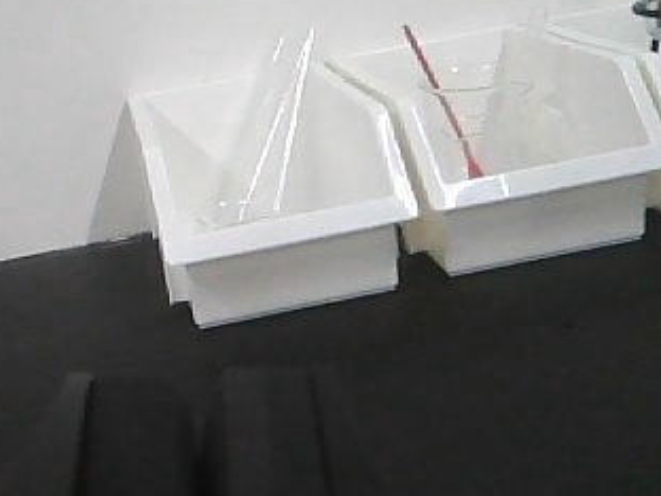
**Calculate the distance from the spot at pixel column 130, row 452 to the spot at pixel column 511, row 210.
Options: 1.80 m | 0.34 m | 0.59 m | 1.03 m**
0.59 m

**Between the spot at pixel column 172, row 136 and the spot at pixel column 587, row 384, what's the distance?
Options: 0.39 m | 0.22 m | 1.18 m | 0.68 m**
0.39 m

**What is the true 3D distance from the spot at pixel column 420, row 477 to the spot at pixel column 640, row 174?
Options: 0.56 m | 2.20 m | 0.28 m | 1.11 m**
0.28 m

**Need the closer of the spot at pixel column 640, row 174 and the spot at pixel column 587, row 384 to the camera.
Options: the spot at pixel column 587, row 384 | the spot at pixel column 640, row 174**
the spot at pixel column 587, row 384

